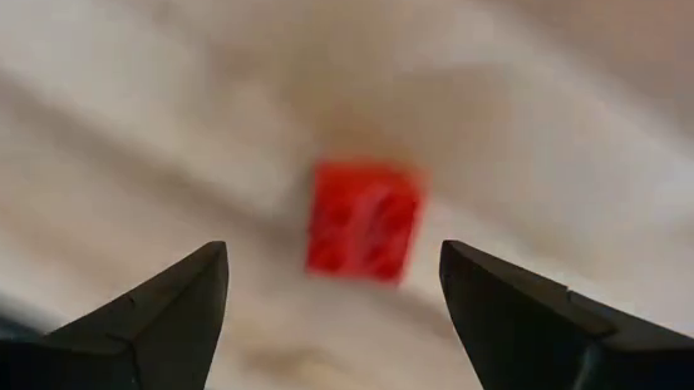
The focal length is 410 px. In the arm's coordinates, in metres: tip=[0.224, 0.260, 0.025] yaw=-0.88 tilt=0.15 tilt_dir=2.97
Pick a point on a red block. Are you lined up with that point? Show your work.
Red block: pixel (369, 195)
Spot straight below the gripper: (341, 225)
Offset right in the image ≈ 0.008 m
Offset up in the image ≈ 0.010 m
Image right, in the arm's axes = (cos(yaw), sin(yaw)) = (cos(-0.88), sin(-0.88)) = (0.637, -0.771)
Image up, in the arm's axes = (-sin(yaw), cos(yaw)) = (0.771, 0.637)
Move = offset right · image right + offset up · image up = 0.008 · (0.637, -0.771) + 0.010 · (0.771, 0.637) = (0.013, 0.000) m
New position = tip + move = (0.224, 0.260) + (0.013, 0.000) = (0.237, 0.260) m
Length of the move = √(0.013² + 0.000²) = 0.013 m
Lined up (within 0.02 m)? 0.013 < 0.02, so yes
